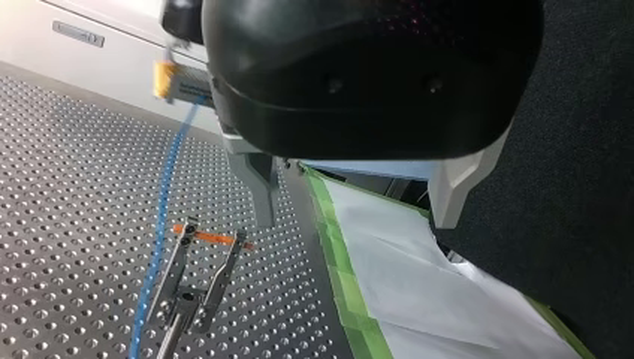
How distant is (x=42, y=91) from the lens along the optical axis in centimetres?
69.3

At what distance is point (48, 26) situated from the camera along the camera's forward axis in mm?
1085

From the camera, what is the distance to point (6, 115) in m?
0.583

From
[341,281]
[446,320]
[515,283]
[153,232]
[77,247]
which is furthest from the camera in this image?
[515,283]

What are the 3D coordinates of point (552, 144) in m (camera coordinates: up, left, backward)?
(0.084, -0.391, -0.775)

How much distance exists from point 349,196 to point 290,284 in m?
0.380

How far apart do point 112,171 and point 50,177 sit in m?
0.079

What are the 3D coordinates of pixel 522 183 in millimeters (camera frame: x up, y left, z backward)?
(19, -355, -808)

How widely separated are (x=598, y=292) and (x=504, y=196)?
8.43 inches

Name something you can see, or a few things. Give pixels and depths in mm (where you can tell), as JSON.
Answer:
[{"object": "orange-tipped clip", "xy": [189, 295], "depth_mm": 240}, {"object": "blue cable", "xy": [160, 231]}]

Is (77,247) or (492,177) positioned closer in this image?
(77,247)

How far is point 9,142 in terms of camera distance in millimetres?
530

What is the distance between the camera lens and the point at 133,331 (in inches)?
14.26

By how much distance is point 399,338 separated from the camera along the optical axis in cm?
51.2

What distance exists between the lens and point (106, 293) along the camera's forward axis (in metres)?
0.392

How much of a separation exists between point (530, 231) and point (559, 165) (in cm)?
12.4

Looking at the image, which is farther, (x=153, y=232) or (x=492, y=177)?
(x=492, y=177)

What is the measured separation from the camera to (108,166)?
0.578 m
